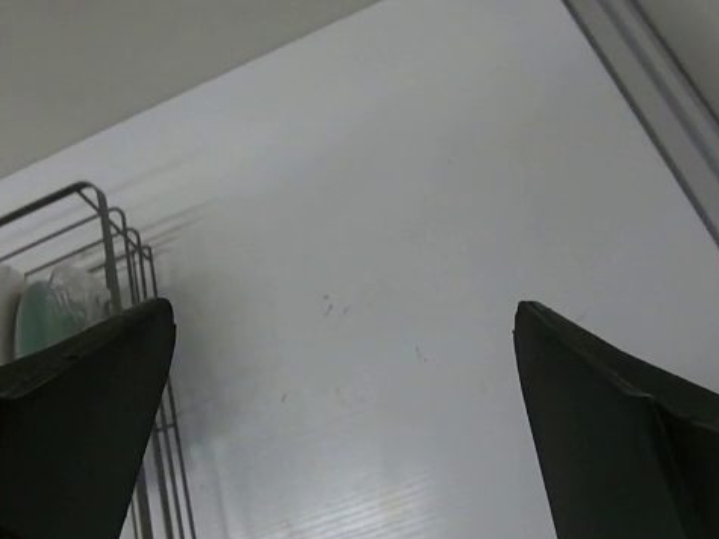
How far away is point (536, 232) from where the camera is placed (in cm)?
47.5

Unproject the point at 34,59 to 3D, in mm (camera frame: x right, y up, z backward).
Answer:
(-307, 197, -548)

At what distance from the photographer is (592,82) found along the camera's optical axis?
19.83 inches

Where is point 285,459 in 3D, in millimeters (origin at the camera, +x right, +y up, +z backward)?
(-58, -148, -473)

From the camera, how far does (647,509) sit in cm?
8.2

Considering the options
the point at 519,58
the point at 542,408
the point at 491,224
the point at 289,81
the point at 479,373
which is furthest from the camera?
the point at 289,81

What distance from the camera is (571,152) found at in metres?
0.49

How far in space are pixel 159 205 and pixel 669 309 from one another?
467 millimetres

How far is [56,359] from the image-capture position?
0.10 m

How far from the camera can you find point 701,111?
0.49 meters

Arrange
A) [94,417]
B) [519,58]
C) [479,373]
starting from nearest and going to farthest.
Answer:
[94,417], [479,373], [519,58]

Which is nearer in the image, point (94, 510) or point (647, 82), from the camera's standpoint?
point (94, 510)

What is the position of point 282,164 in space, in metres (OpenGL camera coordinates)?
(-0.074, 0.101, -0.568)

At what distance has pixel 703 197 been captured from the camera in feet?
1.48

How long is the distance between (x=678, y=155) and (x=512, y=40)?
18.2 centimetres

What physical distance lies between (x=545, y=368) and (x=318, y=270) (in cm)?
40.0

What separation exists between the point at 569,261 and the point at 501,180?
0.09m

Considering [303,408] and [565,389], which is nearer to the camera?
[565,389]

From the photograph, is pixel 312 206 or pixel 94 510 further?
pixel 312 206

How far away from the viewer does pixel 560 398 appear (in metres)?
0.12

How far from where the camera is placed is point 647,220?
453mm

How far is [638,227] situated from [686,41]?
0.19 m

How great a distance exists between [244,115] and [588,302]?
0.38 metres
